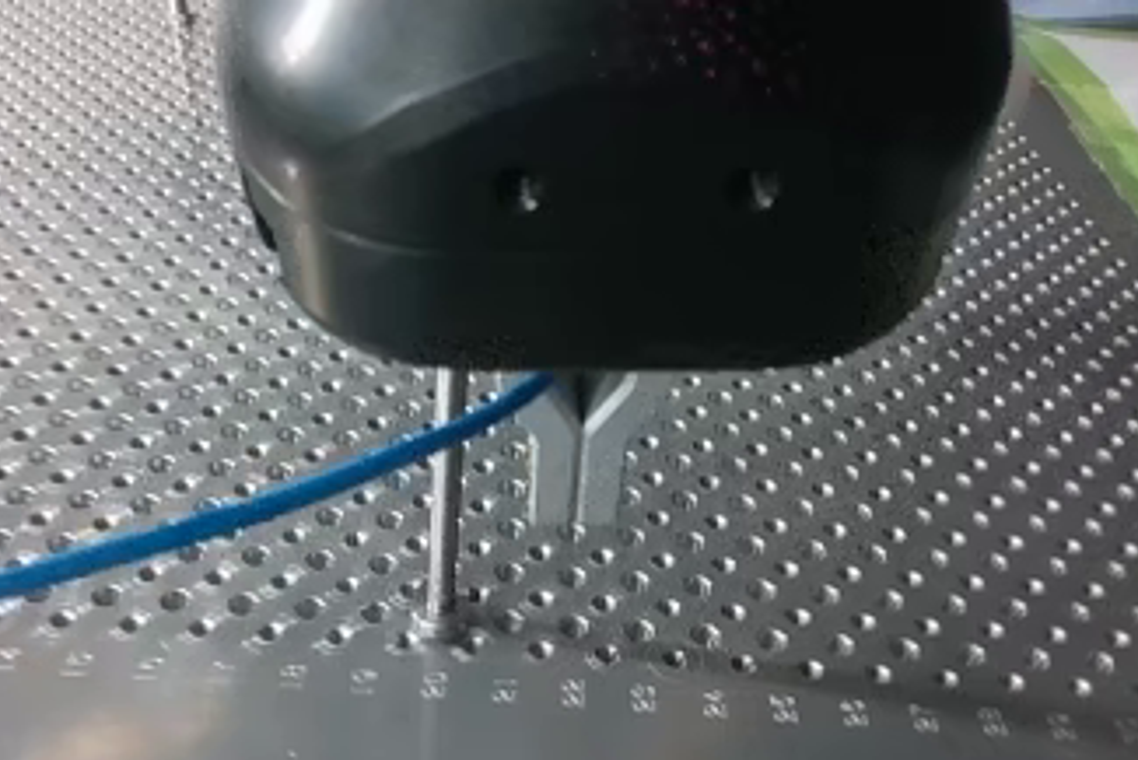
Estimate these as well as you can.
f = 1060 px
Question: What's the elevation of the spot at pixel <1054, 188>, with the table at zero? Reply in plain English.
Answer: Its height is 0.0 centimeters.

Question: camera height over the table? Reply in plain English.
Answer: The camera is at 24.7 centimeters.

